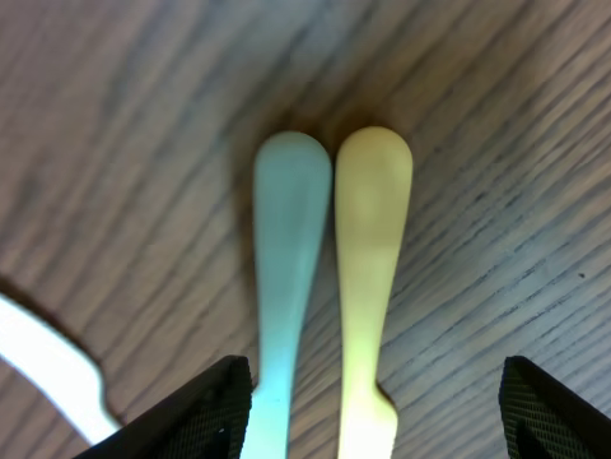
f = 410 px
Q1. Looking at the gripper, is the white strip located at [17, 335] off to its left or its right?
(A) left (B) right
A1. A

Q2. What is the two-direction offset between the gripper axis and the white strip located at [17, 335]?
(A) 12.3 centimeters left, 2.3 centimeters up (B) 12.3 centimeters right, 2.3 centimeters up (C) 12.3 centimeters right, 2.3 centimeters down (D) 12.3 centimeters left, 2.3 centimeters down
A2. D

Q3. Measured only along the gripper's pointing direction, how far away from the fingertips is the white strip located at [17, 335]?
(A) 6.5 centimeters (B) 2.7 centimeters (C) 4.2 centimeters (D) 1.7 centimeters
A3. C

